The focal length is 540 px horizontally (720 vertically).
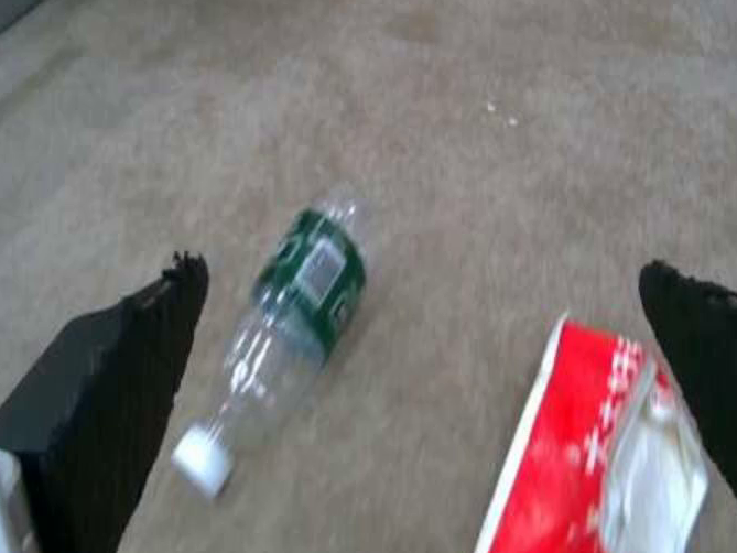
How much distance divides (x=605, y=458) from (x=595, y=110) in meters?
0.29

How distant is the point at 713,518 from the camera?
0.28 m

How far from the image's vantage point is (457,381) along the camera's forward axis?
352 mm

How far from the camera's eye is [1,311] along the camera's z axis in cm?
44.6

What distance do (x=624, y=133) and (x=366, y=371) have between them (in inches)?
11.43

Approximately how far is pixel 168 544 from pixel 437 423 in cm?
16.9

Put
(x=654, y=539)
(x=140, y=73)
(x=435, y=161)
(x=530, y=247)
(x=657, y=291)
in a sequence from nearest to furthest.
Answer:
(x=657, y=291), (x=654, y=539), (x=530, y=247), (x=435, y=161), (x=140, y=73)

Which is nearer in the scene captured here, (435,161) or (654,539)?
(654,539)

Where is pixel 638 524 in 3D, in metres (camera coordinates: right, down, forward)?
(0.138, 0.095, 0.268)

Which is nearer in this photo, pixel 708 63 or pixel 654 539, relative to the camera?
pixel 654 539

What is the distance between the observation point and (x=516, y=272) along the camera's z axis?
0.40 meters

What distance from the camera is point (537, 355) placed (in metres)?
0.35

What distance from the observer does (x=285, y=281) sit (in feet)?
1.09

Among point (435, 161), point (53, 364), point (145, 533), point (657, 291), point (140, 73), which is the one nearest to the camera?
point (53, 364)

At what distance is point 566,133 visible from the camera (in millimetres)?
482

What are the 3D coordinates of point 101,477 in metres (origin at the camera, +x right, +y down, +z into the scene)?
(-0.041, 0.023, 0.084)

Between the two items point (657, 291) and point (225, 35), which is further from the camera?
point (225, 35)

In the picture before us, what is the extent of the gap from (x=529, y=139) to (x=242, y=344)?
0.981 ft

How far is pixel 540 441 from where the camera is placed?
0.999ft

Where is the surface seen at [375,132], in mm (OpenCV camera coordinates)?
(7, -104, 521)

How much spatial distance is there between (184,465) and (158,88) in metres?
0.42

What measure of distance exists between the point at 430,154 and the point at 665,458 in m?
0.28

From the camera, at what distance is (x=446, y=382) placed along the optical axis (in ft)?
1.16
